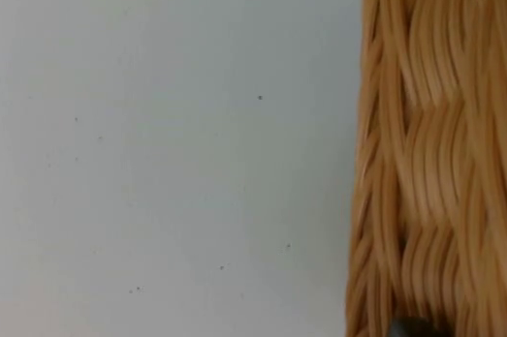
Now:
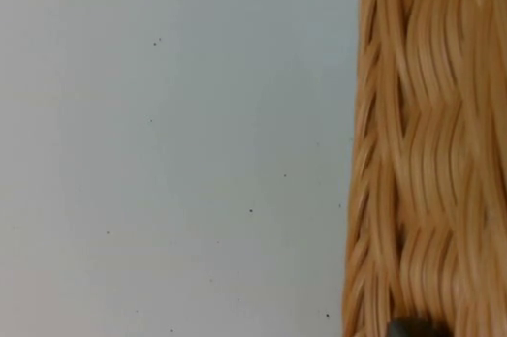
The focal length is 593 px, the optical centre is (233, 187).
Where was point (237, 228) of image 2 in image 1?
[141, 0]
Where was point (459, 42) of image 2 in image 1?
moved
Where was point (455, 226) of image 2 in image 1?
moved
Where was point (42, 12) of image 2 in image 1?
out of view
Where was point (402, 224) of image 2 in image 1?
moved
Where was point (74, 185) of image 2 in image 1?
out of view
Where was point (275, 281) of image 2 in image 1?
[191, 63]
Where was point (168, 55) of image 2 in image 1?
out of view
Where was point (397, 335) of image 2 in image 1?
on the gripper
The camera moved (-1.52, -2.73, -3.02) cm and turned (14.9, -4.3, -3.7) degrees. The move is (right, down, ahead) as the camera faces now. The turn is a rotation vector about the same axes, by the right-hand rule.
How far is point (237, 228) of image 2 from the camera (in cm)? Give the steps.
Same point in image 1: (141, 0)
Lens distortion: small
Without the rotation = (141, 0) rotated by (-14.9, 4.3, 3.7) degrees = (196, 157)
Shift in y = 157 - 228 = -71 px
Pixels from centre = 157 - 187 = -30 px
Depth = (focal length · move down - pixels from centre · move ahead) / shift = (593 · (-2.73) - (-30) · (-3.02)) / (-71) = (-1618.89 - 90.6) / (-71) = -1709.49 / (-71) = 24.1 cm
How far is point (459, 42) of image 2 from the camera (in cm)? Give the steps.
Same point in image 1: it moved, so can't triangulate
Depth ≈ 11.4 cm
